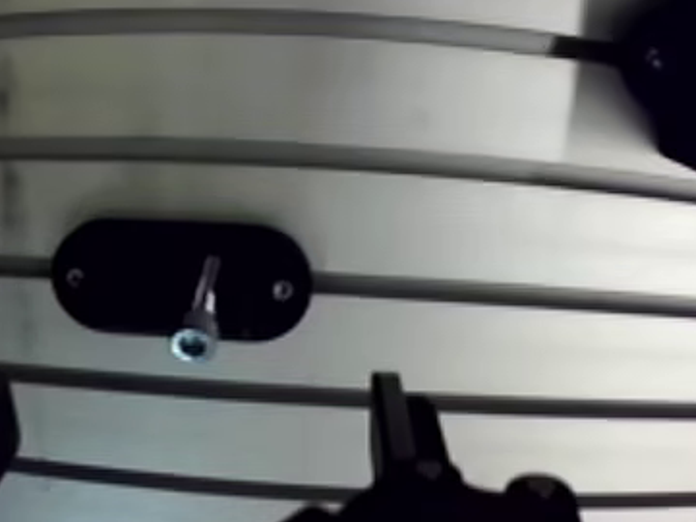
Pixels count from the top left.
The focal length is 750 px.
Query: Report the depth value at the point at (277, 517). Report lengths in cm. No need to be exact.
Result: I'd say 33 cm.
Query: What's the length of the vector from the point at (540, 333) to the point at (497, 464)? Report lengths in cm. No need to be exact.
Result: The distance is about 6 cm.
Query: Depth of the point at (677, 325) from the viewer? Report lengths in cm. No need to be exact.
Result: Close to 30 cm.
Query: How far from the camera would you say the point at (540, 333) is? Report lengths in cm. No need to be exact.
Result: The camera is 30 cm from the point at (540, 333).
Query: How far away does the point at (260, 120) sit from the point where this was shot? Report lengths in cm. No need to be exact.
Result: About 27 cm from the camera.
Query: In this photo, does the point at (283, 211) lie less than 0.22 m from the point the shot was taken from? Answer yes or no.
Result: no
